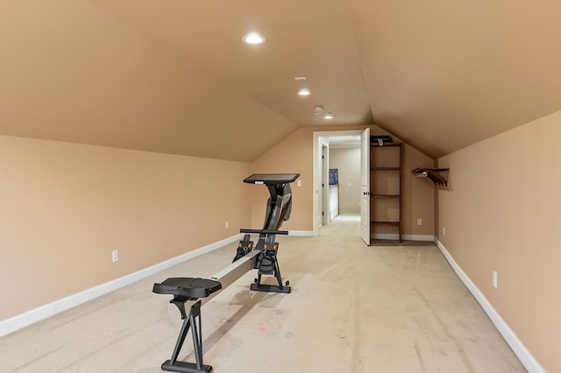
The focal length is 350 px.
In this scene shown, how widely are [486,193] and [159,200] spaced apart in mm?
3480

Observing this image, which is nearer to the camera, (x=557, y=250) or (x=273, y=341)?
(x=557, y=250)

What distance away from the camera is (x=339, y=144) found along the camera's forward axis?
395 inches

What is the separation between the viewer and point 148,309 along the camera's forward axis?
118 inches

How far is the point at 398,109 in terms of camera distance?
3.92 m

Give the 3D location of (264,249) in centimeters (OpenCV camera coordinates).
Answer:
(-16, 62, 340)

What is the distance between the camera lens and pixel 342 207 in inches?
427

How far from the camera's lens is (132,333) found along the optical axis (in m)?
2.54

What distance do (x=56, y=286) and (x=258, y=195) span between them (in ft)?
14.1

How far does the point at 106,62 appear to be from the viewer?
2.34m

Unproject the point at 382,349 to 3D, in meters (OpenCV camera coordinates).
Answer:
(0.68, 1.09, 2.31)

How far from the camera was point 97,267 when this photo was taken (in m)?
3.31

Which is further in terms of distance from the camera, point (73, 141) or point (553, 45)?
point (73, 141)

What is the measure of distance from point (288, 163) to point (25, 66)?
4973 millimetres

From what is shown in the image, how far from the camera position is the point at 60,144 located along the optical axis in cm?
297

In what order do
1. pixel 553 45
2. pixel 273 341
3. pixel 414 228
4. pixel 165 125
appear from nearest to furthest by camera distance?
pixel 553 45 → pixel 273 341 → pixel 165 125 → pixel 414 228

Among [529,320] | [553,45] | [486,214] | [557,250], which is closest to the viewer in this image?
[553,45]

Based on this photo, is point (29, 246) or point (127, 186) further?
point (127, 186)

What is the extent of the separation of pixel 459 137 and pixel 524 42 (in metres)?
2.23

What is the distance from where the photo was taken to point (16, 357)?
7.15 ft

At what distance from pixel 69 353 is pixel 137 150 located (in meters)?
2.18

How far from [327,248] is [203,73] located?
3493 mm

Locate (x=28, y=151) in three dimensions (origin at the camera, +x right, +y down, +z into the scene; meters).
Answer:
(-1.97, -0.28, 2.70)
